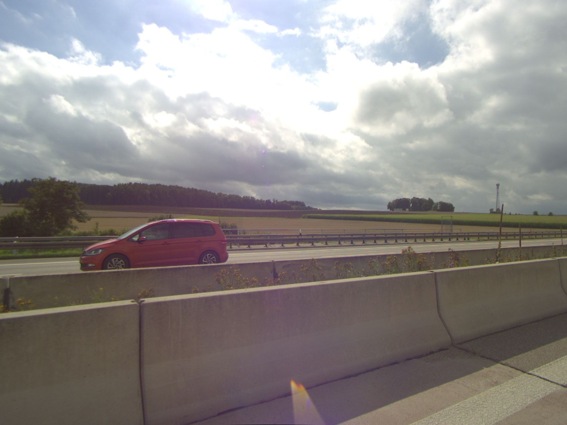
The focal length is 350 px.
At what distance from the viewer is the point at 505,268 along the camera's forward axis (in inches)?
210

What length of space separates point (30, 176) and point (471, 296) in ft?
133

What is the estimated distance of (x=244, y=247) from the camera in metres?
11.9

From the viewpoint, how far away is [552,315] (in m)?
5.48

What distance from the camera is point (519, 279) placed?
5.62 metres

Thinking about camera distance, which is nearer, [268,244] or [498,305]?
[498,305]

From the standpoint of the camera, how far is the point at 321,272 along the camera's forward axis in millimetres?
6240

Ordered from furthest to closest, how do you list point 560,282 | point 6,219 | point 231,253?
point 6,219 > point 231,253 > point 560,282

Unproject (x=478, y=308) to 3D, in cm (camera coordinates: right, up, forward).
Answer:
(263, -125, 479)

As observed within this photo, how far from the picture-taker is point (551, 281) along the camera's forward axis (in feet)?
20.3

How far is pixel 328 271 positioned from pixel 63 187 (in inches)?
1500

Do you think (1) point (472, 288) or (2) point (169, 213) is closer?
(1) point (472, 288)

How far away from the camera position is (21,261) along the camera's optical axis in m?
13.6

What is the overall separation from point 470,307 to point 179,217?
47776mm

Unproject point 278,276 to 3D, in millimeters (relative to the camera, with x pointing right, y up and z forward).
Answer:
(-92, -1010, 5729)

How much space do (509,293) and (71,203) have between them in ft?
127

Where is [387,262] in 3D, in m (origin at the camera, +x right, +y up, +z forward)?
(1.91, -0.89, 6.47)

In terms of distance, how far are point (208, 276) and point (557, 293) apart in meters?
5.88

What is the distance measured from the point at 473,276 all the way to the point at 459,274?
1.12 ft

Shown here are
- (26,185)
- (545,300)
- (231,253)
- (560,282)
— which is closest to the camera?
(545,300)

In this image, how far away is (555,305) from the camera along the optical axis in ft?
19.2

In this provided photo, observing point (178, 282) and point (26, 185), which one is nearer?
point (178, 282)

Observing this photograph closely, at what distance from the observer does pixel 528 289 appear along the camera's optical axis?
224 inches
